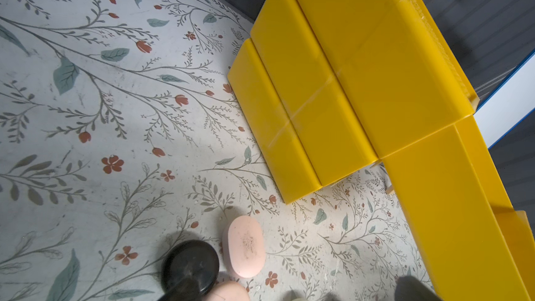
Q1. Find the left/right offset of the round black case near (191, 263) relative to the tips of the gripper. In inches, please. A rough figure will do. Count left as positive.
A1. 4

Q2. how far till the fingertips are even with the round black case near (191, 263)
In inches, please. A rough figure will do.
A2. 3

